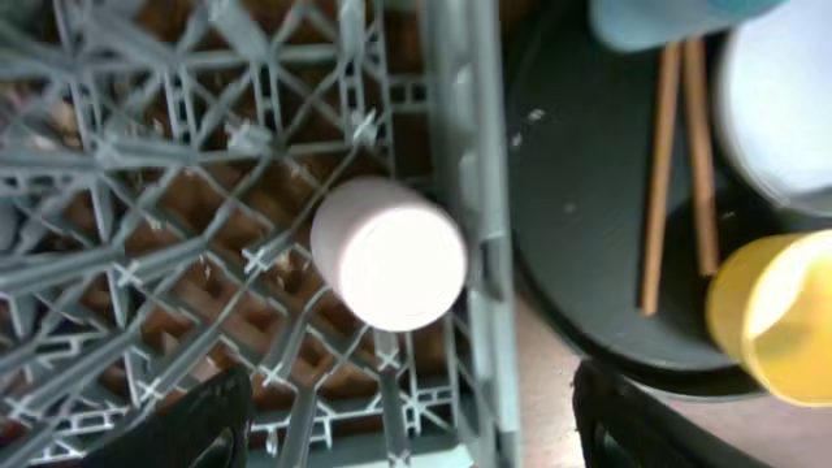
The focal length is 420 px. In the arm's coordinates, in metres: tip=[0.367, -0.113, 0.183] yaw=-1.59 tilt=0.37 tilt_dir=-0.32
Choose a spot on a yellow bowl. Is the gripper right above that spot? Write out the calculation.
Yellow bowl: at (770, 264)
Where the gripper would land: (391, 293)
Gap right in the image ~ 0.247 m
Gap up in the image ~ -0.001 m
Image right, in the arm's axes = (cos(yaw), sin(yaw)) = (cos(-1.59), sin(-1.59)) = (-0.019, -1.000)
Image up, in the arm's axes = (-sin(yaw), cos(yaw)) = (1.000, -0.019)
Move = gap right * image right + gap up * image up = 0.247 * (-0.019, -1.000) + (-0.001) * (1.000, -0.019) = (-0.006, -0.247) m
Goal = tip + move = (0.367, -0.113) + (-0.006, -0.247) = (0.361, -0.360) m
Length of the move = sqrt((-0.006)**2 + (-0.247)**2) = 0.247 m
Lined up (within 0.02 m)? 0.247 >= 0.02, so no
